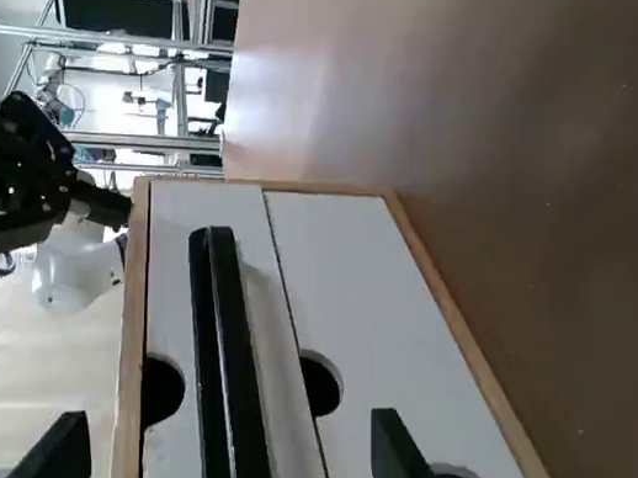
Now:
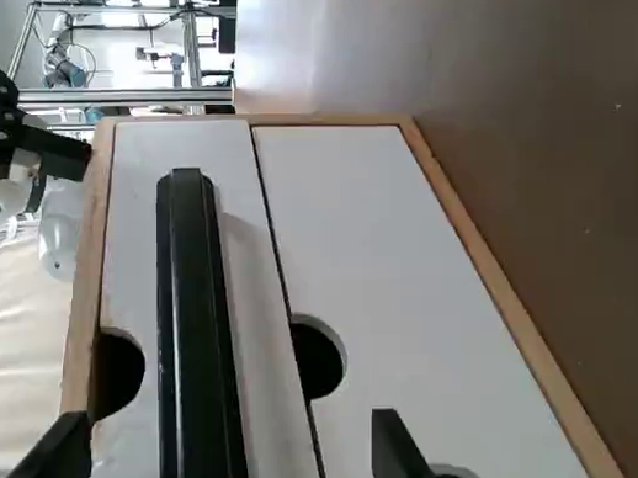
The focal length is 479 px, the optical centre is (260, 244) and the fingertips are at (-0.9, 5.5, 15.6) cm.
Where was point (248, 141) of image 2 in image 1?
[261, 203]
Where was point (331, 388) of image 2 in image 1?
[331, 409]
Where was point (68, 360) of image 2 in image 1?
[124, 377]
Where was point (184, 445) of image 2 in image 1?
[233, 442]
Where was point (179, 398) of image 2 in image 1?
[227, 407]
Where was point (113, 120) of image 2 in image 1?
[147, 177]
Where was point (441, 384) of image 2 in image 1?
[417, 409]
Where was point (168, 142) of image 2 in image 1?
[196, 201]
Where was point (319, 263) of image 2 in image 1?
[321, 308]
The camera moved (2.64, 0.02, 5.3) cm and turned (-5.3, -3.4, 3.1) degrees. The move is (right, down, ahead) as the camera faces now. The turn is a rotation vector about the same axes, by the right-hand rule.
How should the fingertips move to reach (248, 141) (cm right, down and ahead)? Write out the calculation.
Same point in image 1: (261, 203)
Lens distortion: small
Corrected for the turn = (261, 203) rotated by (5.3, 3.4, -3.1) degrees = (286, 157)
Disparity in x = 286 − 248 = 38 px
Pixels from centre = 286 − 260 = 26 px
Depth = (focal length × move right − pixels from centre × move ahead) / disparity = (479 × 2.64 − 26 × 5.3) / 38 = (1264.56 − 137.8) / 38 = 1126.76 / 38 = 29.7 cm
Right of the camera = (x − centre x) × depth / focal length = (248 − 260) × 29.7 / 479 = -0.7 cm
Down from the camera = (y − centre y) × depth / focal length = (141 − 244) × 29.7 / 479 = -6.4 cm
Offset = (right, down, depth) − fingertips = (-0.7, -6.4, 29.7) − (-0.9, 5.5, 15.6) = (0.2, -11.9, 14.1) cm
Would closing now pinch that exact spot? no
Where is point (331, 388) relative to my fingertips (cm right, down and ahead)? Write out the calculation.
Same point in image 1: (331, 409)
Lens distortion: small
Corrected for the turn = (331, 409) rotated by (5.3, 3.4, -3.1) degrees = (366, 358)
Disparity in x = 366 − 331 = 35 px
Pixels from centre = 366 − 260 = 106 px
Depth = (focal length × move right − pixels from centre × move ahead) / disparity = (479 × 2.64 − 106 × 5.3) / 35 = (1264.56 − 561.8) / 35 = 702.76 / 35 = 20.1 cm
Right of the camera = (x − centre x) × depth / focal length = (331 − 260) × 20.1 / 479 = 3.0 cm
Down from the camera = (y − centre y) × depth / focal length = (388 − 244) × 20.1 / 479 = 6.0 cm
Offset = (right, down, depth) − fingertips = (3.0, 6.0, 20.1) − (-0.9, 5.5, 15.6) = (3.9, 0.5, 4.5) cm
Would closing now pinch that exact spot? no
